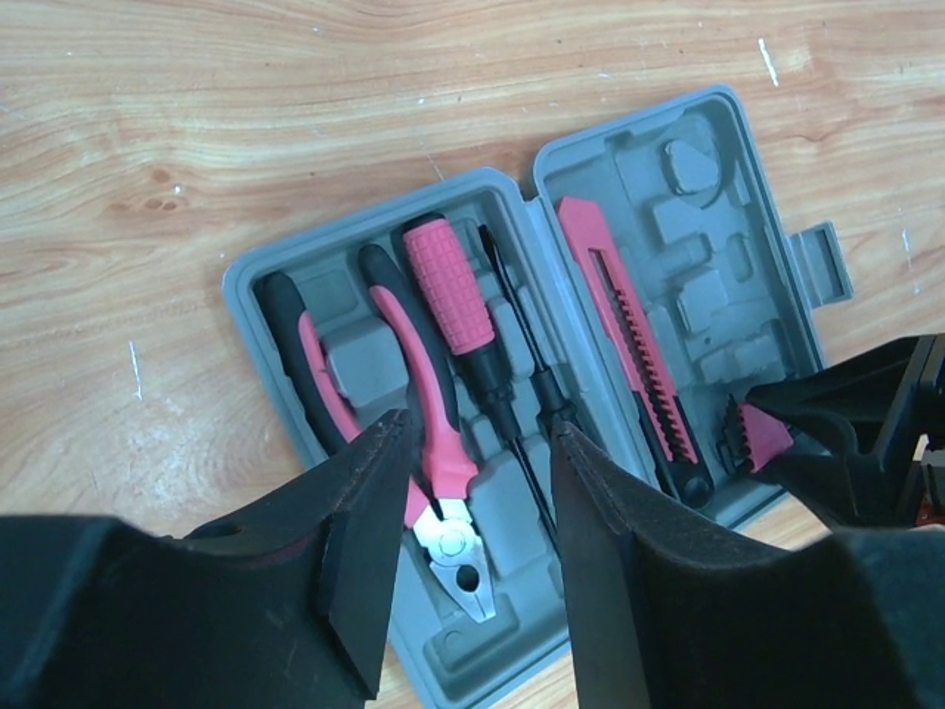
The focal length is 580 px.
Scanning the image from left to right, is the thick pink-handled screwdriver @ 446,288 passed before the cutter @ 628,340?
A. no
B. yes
B
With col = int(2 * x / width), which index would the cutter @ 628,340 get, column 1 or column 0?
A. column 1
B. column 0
A
